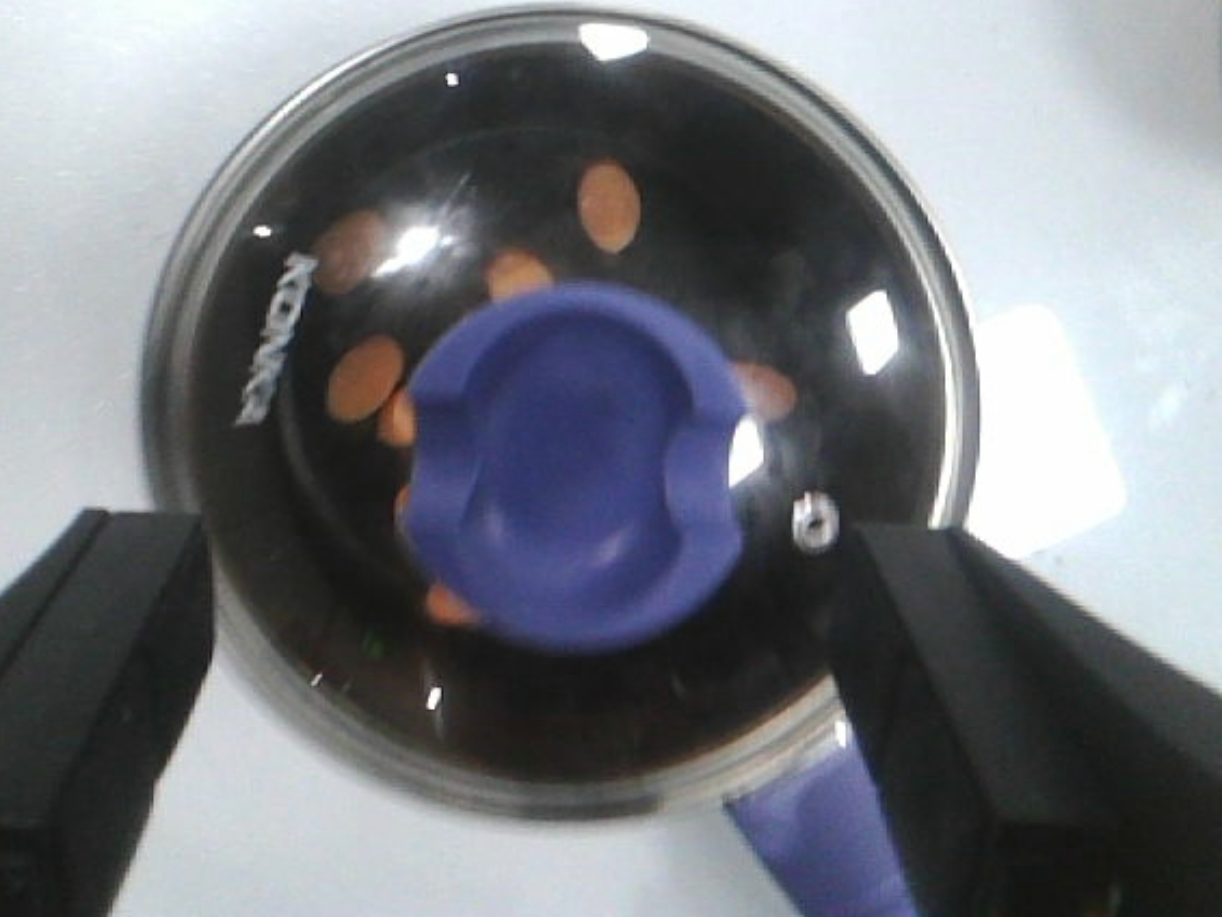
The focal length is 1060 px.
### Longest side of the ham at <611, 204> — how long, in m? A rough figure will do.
Around 0.03 m, longest side.

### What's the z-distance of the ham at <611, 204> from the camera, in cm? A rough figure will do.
30 cm, roughly.

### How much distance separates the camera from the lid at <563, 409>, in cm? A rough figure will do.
Close to 18 cm.

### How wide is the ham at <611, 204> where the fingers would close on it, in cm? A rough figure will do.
It's about 2 cm across.

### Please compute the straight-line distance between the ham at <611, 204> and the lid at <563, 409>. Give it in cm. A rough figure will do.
Straight line: 13 cm.

